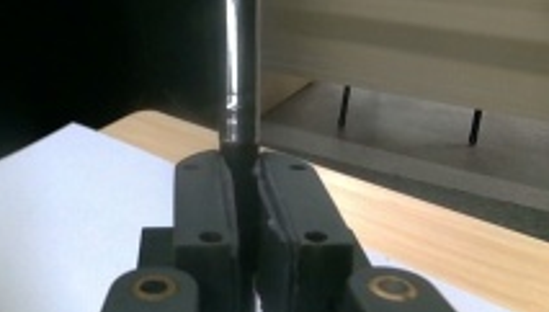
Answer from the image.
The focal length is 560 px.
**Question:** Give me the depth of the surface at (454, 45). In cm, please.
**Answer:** Approx. 145.2 cm.

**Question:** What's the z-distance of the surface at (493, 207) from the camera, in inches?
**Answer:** Approx. 62.1 in.

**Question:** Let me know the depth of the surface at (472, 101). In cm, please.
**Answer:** Approx. 149.1 cm.

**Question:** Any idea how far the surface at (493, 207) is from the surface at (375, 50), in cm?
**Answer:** Approx. 52.1 cm.

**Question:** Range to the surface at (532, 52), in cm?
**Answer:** Approx. 135.7 cm.

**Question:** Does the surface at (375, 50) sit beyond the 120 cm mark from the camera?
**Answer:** Yes.

